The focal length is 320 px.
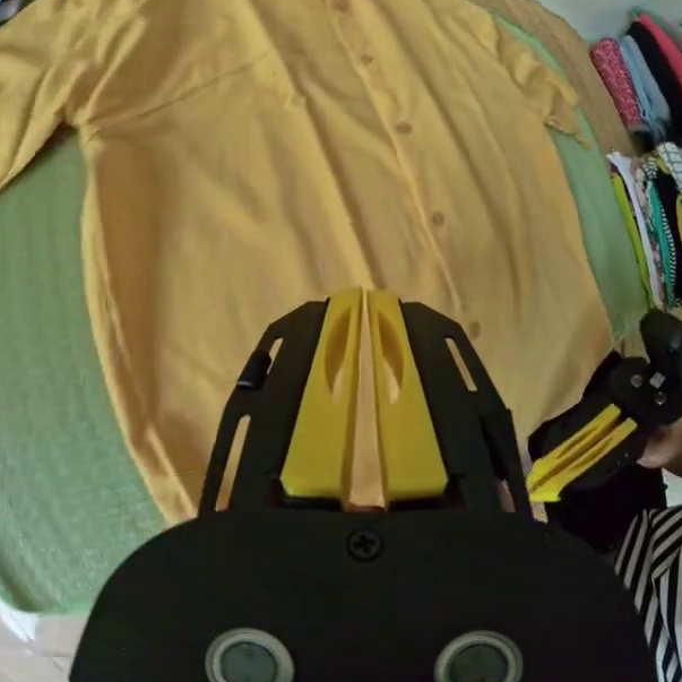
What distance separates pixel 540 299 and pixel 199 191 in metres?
0.335

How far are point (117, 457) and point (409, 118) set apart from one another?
353 millimetres

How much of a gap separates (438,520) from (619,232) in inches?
25.83

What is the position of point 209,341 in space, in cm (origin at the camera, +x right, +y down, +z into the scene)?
(-8.0, 0.1, 18.4)

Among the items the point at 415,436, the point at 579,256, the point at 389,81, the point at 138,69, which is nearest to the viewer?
the point at 415,436

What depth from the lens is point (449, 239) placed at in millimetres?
253

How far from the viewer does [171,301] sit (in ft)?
0.579

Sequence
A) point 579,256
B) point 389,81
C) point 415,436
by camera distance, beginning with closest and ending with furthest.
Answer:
point 415,436, point 389,81, point 579,256

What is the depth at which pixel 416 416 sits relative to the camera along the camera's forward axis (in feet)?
0.253

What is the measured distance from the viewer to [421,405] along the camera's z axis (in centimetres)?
7.9

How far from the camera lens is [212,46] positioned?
0.176m

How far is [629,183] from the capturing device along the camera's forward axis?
0.415m

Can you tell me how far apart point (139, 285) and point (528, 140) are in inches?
17.60

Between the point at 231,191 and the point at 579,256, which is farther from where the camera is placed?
the point at 579,256

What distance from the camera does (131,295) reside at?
16.7 centimetres

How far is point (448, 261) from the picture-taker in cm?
25.1

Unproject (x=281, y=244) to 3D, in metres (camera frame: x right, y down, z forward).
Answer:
(-0.040, -0.063, 0.203)

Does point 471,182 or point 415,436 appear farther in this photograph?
point 471,182

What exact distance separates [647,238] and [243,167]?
724 millimetres

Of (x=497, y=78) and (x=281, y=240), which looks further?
(x=497, y=78)

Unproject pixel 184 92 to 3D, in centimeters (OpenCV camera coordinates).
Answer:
(-12.0, -17.7, 17.2)

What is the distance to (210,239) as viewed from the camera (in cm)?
18.5

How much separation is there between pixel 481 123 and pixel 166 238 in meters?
0.335
